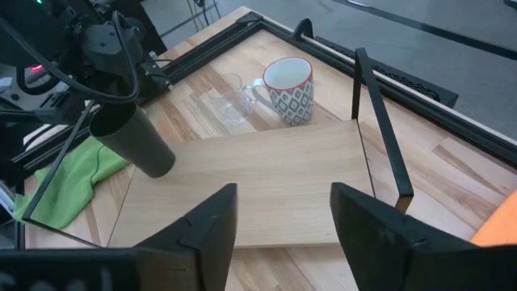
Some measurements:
If someone named the wrong side of the white mug for the black cup from the camera's view, which side would a correction say: right or left? left
After an up-down flip of the picture, where would the white mug sit relative to the black cup: right or left? right
Were the photo printed and hung upside down on a wall, which of the white mug or the black cup would be seen nearer the floor? the white mug
